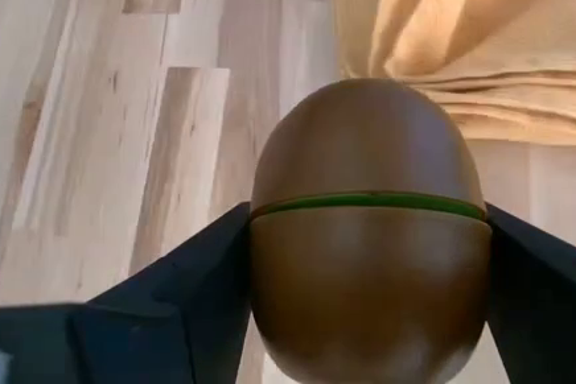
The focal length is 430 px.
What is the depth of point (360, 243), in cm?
7.5
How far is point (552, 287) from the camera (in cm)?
7.2
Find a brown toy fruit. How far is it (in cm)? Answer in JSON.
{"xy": [373, 232], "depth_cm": 7.5}
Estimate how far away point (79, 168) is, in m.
0.275
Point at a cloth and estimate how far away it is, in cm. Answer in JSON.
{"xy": [551, 15], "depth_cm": 20.4}
